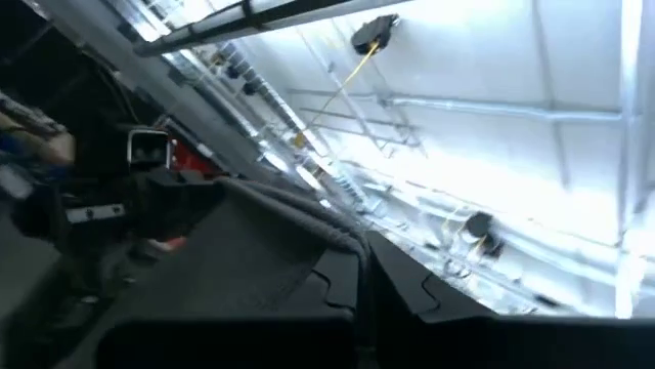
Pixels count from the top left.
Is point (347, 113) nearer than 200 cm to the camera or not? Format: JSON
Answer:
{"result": false}
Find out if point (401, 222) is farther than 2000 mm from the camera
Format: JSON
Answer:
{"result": true}
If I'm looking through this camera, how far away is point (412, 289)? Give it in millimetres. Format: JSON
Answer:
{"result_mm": 67}
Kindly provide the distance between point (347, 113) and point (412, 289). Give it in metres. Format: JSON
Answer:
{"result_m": 3.547}
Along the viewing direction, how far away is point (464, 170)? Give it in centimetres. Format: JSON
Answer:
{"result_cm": 297.4}
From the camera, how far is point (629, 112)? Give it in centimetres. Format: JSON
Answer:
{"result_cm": 133.2}
